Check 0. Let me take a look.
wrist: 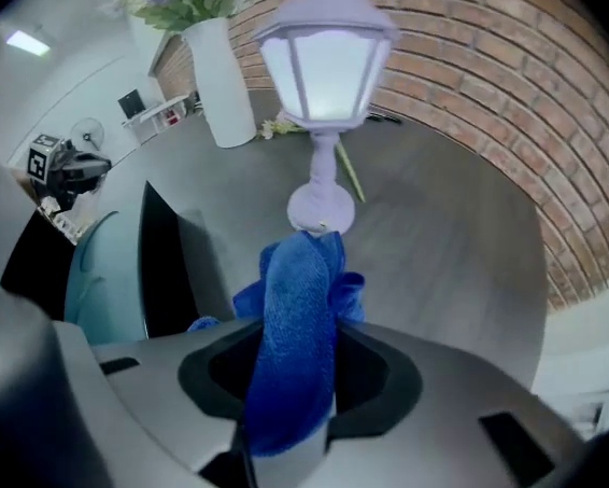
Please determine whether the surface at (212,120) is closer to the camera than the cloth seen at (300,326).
No.
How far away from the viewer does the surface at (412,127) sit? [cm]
30.8 cm.
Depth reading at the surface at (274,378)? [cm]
6.3 cm.
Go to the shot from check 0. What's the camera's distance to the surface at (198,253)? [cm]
17.2 cm.
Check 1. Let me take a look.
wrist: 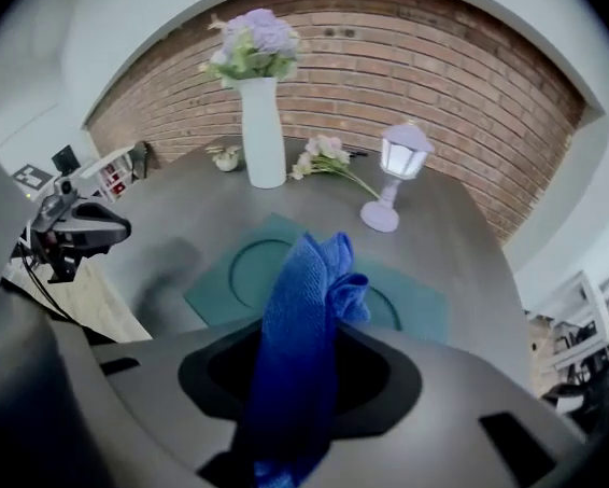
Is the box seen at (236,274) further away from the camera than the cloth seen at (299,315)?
Yes.
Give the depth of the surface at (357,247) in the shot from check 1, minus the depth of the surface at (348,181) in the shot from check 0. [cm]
5.8 cm.
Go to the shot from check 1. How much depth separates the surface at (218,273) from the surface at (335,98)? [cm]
33.7 cm.
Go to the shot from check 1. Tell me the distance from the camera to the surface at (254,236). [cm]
18.8 cm.
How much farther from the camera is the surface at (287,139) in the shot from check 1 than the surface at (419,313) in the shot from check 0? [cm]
51.9 cm.
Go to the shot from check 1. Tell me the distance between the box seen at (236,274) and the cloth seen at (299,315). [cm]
10.2 cm.
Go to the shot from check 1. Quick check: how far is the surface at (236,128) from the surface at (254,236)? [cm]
84.5 cm.
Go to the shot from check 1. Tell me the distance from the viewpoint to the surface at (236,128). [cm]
70.4 cm.
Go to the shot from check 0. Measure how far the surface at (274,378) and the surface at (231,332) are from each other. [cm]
3.0 cm.
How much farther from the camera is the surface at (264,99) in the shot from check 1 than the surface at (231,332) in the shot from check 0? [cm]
17.9 cm.
